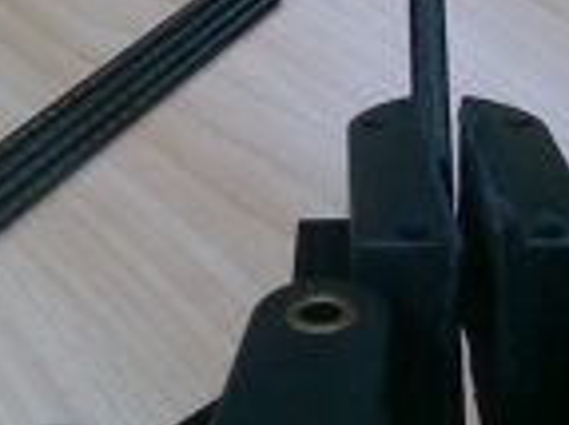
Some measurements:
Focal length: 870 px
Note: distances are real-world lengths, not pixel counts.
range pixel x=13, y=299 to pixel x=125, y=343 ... 0.034m.
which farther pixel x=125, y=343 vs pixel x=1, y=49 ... Pixel x=1, y=49.
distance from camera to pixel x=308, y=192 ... 0.239m.
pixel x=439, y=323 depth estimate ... 0.077m.
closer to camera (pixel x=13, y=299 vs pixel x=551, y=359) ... Pixel x=551, y=359.
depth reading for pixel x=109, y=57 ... 0.267m.
